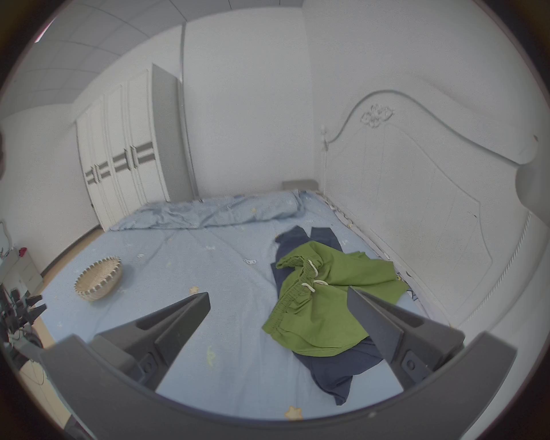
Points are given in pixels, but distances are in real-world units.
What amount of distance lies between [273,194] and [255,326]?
0.837m

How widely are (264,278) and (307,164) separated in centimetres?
159.1

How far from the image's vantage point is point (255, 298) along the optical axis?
415 millimetres

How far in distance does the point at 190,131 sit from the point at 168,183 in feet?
2.377

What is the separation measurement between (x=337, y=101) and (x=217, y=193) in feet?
5.432

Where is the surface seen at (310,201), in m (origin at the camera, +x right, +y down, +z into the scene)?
(0.269, -0.137, 1.076)

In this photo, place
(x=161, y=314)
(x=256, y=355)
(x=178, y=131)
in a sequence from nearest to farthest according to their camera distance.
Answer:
(x=161, y=314) < (x=256, y=355) < (x=178, y=131)

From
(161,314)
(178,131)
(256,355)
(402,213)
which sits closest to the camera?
(161,314)

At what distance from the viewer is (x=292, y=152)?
1.663 meters

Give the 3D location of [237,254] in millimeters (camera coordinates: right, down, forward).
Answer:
(-154, 143, 607)

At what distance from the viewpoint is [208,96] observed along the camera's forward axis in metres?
1.334

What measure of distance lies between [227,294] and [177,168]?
1.647m

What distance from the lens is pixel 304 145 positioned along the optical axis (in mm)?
1632

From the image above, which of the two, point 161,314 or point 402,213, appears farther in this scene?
point 402,213

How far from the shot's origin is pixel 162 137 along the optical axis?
1.167m

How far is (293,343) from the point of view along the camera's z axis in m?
0.252

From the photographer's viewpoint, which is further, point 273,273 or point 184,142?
point 184,142

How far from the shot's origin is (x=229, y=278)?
0.489 meters

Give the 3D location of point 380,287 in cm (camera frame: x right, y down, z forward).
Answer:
(33.6, 21.0, 38.3)

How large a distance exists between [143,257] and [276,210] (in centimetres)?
77.6

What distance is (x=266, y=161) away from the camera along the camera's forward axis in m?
1.706

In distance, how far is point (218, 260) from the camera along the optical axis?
57.8cm

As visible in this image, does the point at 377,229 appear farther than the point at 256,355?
Yes
